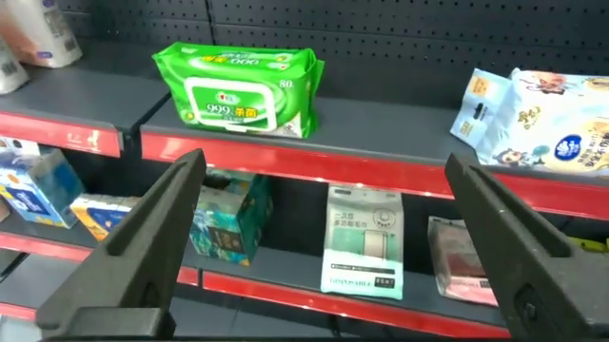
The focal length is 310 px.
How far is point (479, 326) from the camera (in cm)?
63.1
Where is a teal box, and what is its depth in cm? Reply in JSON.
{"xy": [228, 218], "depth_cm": 61.7}
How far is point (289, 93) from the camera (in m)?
0.375
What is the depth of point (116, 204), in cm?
71.5
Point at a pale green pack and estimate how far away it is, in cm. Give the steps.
Position in the image: (362, 237)
Endpoints: (324, 238), (403, 245)
Span in the image = sqrt((403 - 324)**2 + (245 - 238)**2) = 79 px
Real span ~ 17.3 cm
Distance = focal length * real span / span in the image = 310 * 17.3 / 79 = 67.9 cm
